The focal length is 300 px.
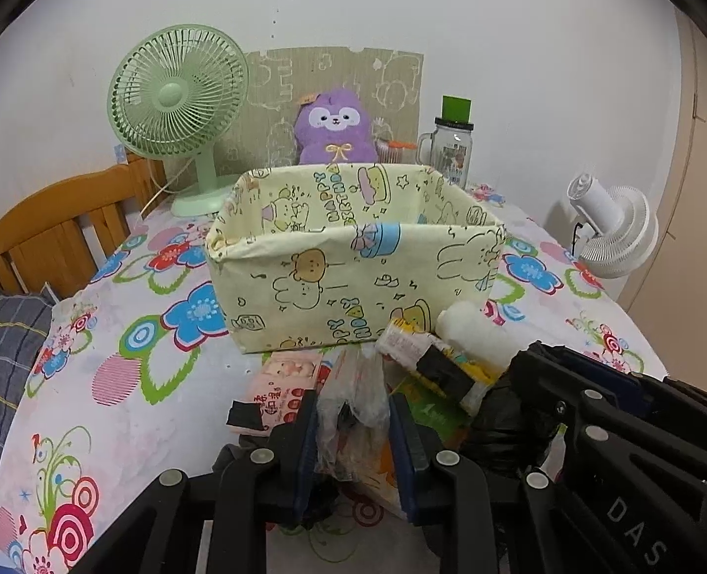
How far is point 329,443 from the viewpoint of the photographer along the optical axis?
0.340ft

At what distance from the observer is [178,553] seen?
3.9 cm

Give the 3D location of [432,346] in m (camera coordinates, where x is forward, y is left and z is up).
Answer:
(0.168, -0.046, -0.034)

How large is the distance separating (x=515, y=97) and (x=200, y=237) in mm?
746

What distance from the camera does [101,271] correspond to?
0.332 m

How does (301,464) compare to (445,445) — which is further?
(445,445)

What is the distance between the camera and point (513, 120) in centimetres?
59.4

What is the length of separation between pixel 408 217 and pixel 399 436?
0.277m

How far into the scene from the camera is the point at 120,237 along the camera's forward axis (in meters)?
0.588

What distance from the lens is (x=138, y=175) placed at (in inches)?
19.94

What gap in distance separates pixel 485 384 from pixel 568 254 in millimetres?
370

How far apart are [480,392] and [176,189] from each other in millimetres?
697

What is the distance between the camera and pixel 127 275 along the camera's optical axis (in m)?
0.318

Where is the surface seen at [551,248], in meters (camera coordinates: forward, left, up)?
(0.392, -0.302, 0.067)

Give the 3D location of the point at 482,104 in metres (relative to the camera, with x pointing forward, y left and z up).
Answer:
(0.572, -0.298, 0.436)

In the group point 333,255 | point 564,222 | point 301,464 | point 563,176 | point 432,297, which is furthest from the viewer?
point 564,222

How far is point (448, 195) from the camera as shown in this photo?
0.261m

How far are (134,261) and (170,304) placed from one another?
0.150 meters

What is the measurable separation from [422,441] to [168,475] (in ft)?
0.251

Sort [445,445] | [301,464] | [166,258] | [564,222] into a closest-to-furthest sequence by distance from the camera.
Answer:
1. [301,464]
2. [445,445]
3. [166,258]
4. [564,222]

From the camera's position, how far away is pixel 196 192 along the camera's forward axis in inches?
19.44

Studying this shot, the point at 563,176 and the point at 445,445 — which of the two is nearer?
the point at 445,445

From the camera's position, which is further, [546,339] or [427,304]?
[546,339]
